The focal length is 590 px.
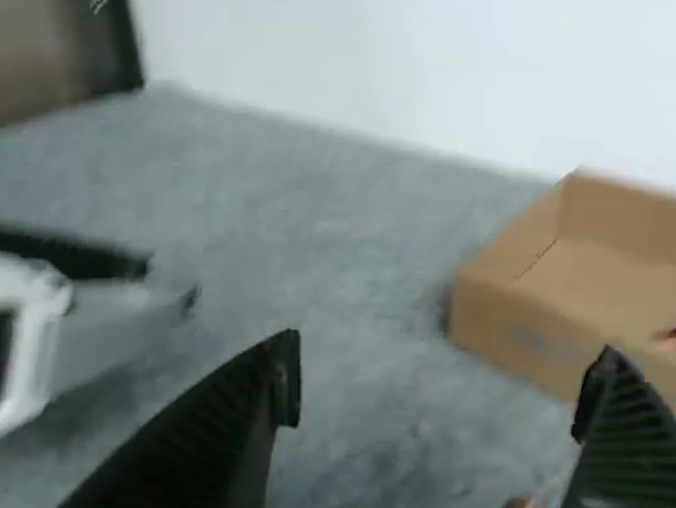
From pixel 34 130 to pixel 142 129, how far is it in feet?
0.345

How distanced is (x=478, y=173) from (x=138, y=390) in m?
0.317

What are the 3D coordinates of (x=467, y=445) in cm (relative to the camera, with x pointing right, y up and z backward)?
(5.6, -8.3, -25.8)

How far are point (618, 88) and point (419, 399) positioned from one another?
0.928 feet

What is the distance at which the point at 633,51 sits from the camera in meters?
0.401

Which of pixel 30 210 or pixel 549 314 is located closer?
pixel 549 314

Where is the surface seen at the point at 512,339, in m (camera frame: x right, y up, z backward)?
(0.083, -0.040, -0.281)

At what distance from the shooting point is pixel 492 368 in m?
0.297

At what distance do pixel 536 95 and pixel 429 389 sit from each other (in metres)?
0.276

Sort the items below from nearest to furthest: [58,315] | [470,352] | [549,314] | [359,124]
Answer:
[58,315] → [549,314] → [470,352] → [359,124]

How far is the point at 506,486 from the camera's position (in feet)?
0.792

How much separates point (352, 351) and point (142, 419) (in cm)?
10.6

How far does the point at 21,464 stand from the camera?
25.6 centimetres

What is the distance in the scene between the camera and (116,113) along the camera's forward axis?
622 millimetres

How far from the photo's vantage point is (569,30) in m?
0.419

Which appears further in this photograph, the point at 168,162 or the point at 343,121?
the point at 343,121

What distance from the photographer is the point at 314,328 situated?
32.5 centimetres

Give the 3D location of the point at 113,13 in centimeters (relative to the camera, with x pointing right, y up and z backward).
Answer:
(-25.6, 27.4, -67.2)

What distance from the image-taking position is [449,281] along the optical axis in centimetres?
36.0

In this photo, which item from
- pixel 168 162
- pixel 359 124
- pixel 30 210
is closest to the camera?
pixel 30 210

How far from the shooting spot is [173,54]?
679 millimetres

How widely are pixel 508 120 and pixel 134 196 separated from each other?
305 mm

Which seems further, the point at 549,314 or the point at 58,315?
the point at 549,314
